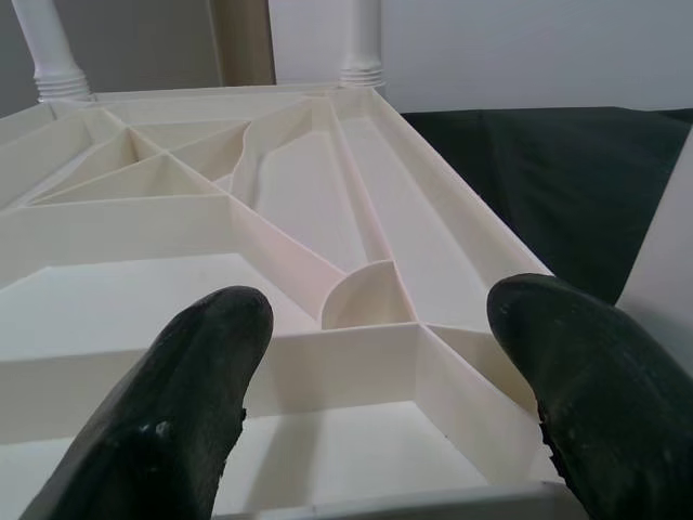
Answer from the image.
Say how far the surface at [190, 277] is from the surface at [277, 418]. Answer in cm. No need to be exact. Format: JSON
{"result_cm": 7}
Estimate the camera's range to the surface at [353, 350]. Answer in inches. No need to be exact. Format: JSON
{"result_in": 4}
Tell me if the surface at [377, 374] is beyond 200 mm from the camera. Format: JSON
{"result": false}
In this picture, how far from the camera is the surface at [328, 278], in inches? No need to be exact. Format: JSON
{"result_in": 6}
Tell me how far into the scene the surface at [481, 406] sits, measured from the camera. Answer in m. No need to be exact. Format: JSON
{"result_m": 0.11}
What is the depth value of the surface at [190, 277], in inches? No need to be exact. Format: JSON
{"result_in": 7}
